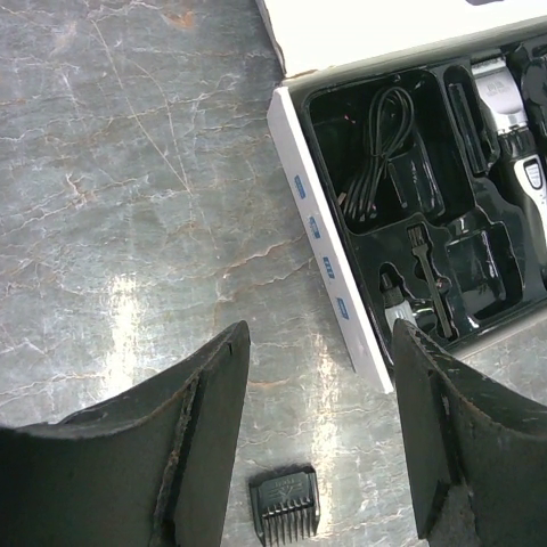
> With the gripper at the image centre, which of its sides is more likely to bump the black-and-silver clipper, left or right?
right
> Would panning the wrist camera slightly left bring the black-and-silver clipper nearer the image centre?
no
